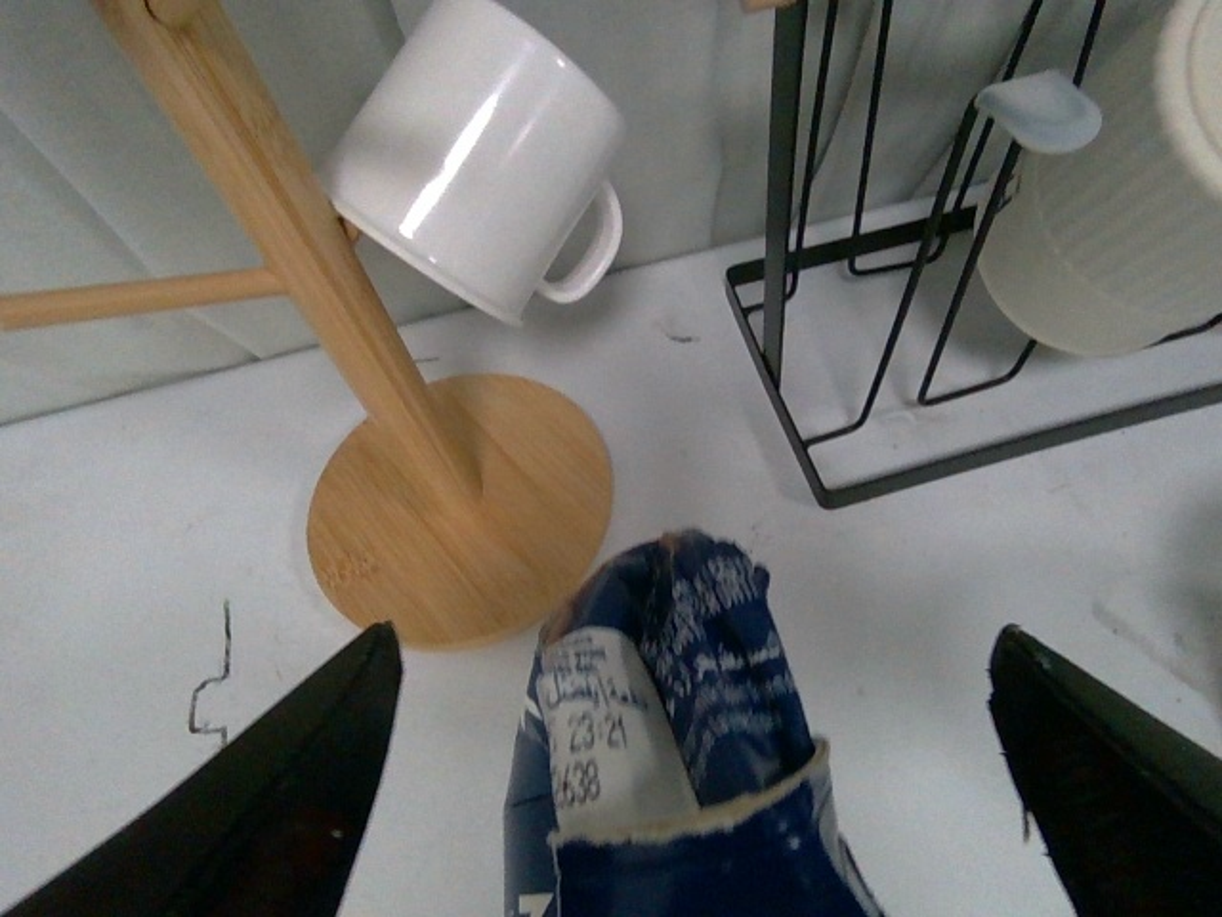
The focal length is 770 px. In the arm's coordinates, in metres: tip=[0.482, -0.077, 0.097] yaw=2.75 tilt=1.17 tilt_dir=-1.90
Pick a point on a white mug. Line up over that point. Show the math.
White mug: at (472, 161)
Spot straight below the gripper: (678, 630)
Gap right in the image ≈ -0.047 m
Gap up in the image ≈ 0.134 m
Image right, in the arm's axes = (cos(yaw), sin(yaw)) = (cos(2.75), sin(2.75)) = (-0.924, 0.382)
Image up, in the arm's axes = (-sin(yaw), cos(yaw)) = (-0.382, -0.924)
Move = gap right * image right + gap up * image up = -0.047 * (-0.924, 0.382) + 0.134 * (-0.382, -0.924) = (-0.008, -0.142) m
Target = tip + move = (0.482, -0.077) + (-0.008, -0.142) = (0.474, -0.219) m
Distance to move = sqrt((-0.008)^2 + (-0.142)^2) = 0.142 m
Already lined up (within 0.02 m)? 0.142 >= 0.02, so no
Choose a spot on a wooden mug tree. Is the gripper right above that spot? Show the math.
Wooden mug tree: at (461, 511)
Spot straight below the gripper: (678, 630)
Gap right in the image ≈ -0.085 m
Gap up in the image ≈ 0.121 m
Image right, in the arm's axes = (cos(yaw), sin(yaw)) = (cos(2.75), sin(2.75)) = (-0.924, 0.382)
Image up, in the arm's axes = (-sin(yaw), cos(yaw)) = (-0.382, -0.924)
Move = gap right * image right + gap up * image up = -0.085 * (-0.924, 0.382) + 0.121 * (-0.382, -0.924) = (0.032, -0.144) m
Target = tip + move = (0.482, -0.077) + (0.032, -0.144) = (0.514, -0.221) m
Distance to move = sqrt(0.032^2 + (-0.144)^2) = 0.148 m
Lined up (within 0.02 m)? 0.148 >= 0.02, so no
